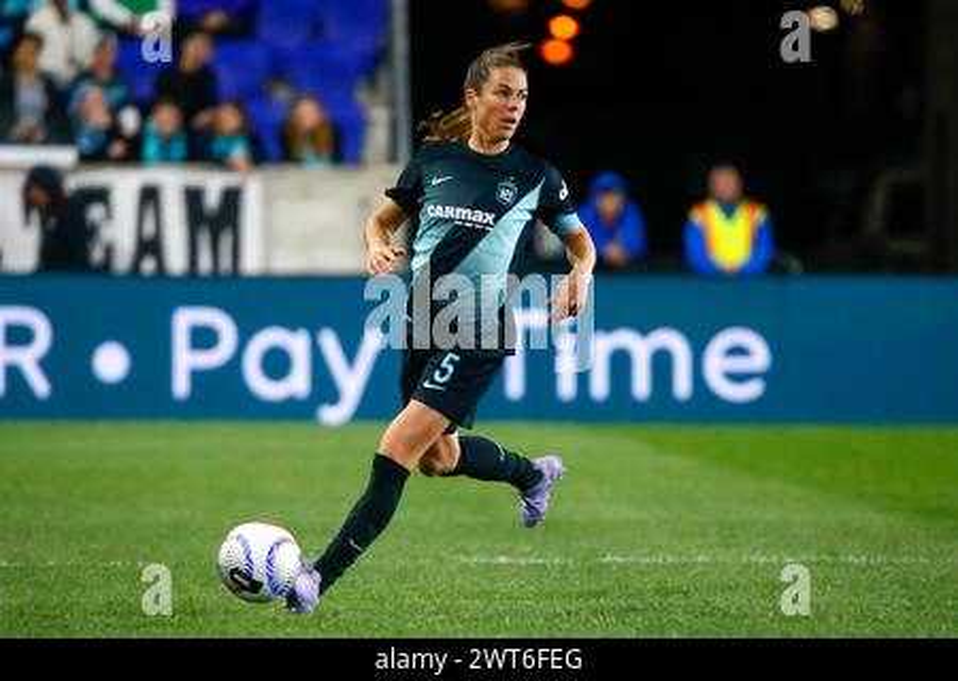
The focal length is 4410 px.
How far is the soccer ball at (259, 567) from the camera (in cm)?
1603.1
